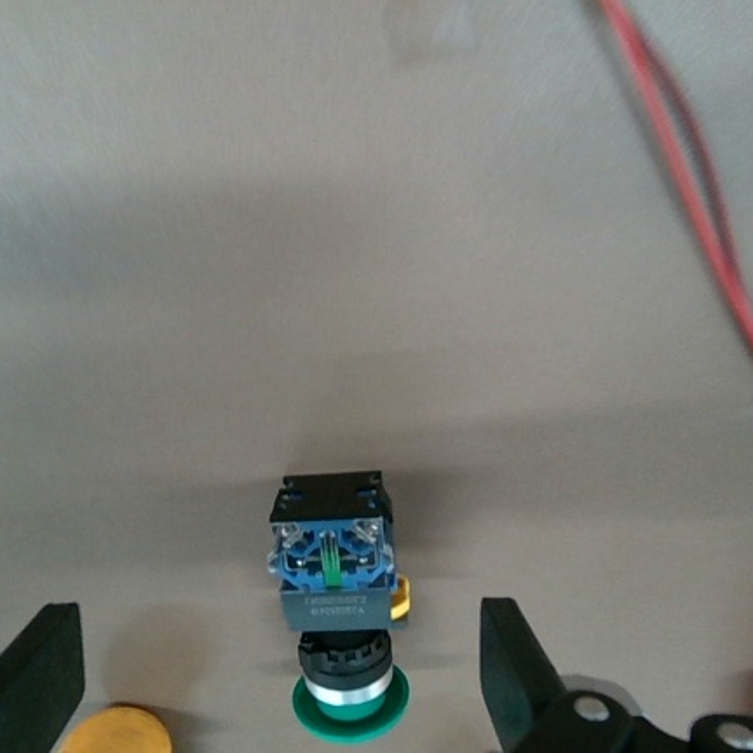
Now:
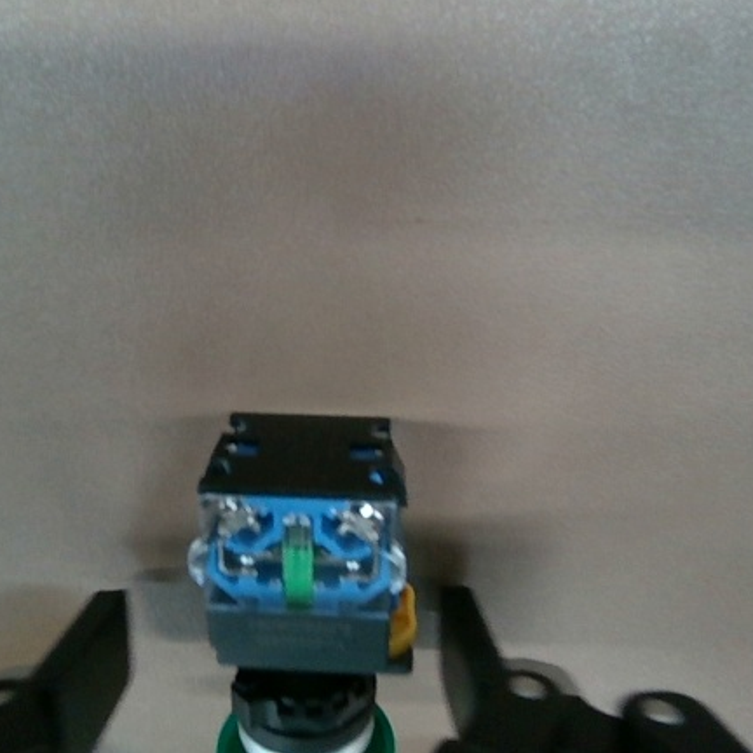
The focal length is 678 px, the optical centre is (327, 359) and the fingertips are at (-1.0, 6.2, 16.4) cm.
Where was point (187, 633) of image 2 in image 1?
[271, 629]
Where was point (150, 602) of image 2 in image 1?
[243, 608]
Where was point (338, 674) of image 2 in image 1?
[362, 631]
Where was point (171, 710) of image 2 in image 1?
[262, 691]
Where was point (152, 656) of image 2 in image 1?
[247, 650]
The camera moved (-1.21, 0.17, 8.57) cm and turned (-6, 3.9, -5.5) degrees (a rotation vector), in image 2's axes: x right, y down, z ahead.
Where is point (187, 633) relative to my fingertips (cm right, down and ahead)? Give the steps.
In image 1: (271, 629)
Lens distortion: small
Corrected for the turn = (271, 629) rotated by (6, -3.9, 5.5) degrees = (205, 543)
Parallax in y = 543 - 633 = -90 px
Pixels from centre = 543 - 359 = 184 px
Depth = (focal length · move down - pixels from centre · move ahead) / parallax = (678 · 0.17 - 184 · 8.57) / (-90) = (115.26 - 1576.88) / (-90) = -1461.62 / (-90) = 16.2 cm
Right of the camera = (x - centre x) · depth / focal length = (187 - 327) · 16.2 / 678 = -3.3 cm
Down from the camera = (y - centre y) · depth / focal length = (633 - 359) · 16.2 / 678 = 6.5 cm
Offset = (right, down, depth) - fingertips = (-3.3, 6.5, 16.2) - (-1.0, 6.2, 16.4) = (-2.3, 0.3, -0.2) cm
Between the fingers? maybe
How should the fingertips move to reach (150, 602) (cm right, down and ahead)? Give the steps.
In image 1: (243, 608)
Lens distortion: small
Corrected for the turn = (243, 608) rotated by (6, -3.9, 5.5) degrees = (179, 522)
Parallax in y = 522 - 602 = -80 px
Pixels from centre = 522 - 359 = 163 px
Depth = (focal length · move down - pixels from centre · move ahead) / parallax = (678 · 0.17 - 163 · 8.57) / (-80) = (115.26 - 1396.91) / (-80) = -1281.65 / (-80) = 16.0 cm
Right of the camera = (x - centre x) · depth / focal length = (150 - 327) · 16.0 / 678 = -4.2 cm
Down from the camera = (y - centre y) · depth / focal length = (602 - 359) · 16.0 / 678 = 5.7 cm
Offset = (right, down, depth) - fingertips = (-4.2, 5.7, 16.0) - (-1.0, 6.2, 16.4) = (-3.2, -0.5, -0.4) cm
Between the fingers? maybe
